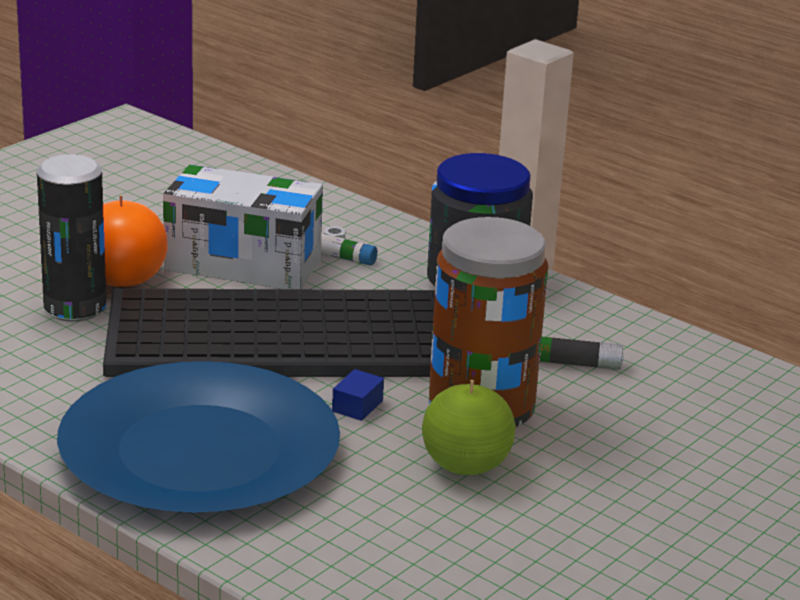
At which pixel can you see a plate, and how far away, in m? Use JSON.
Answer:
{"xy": [198, 436], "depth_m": 1.395}

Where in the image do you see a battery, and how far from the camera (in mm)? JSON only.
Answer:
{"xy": [581, 353], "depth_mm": 1512}

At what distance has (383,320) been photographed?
1.543 m

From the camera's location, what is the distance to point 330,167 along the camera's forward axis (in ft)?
12.190

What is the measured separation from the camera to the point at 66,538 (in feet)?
8.389

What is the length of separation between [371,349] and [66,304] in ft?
0.856

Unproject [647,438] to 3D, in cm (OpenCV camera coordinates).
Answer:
(19.3, 10.8, 142.9)

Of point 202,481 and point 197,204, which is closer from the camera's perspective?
point 202,481

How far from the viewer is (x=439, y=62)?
410.8 centimetres

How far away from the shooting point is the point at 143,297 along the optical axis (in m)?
1.566

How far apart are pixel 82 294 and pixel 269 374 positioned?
192mm

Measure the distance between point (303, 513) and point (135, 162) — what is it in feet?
2.082

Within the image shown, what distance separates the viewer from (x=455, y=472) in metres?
1.359

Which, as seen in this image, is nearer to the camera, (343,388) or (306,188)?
(343,388)

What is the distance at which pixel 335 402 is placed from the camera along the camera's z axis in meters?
1.437

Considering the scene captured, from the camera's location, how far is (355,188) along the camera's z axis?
3.631 metres

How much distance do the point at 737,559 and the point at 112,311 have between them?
0.566 meters

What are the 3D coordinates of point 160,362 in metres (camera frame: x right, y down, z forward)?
(-0.192, 0.050, 1.471)
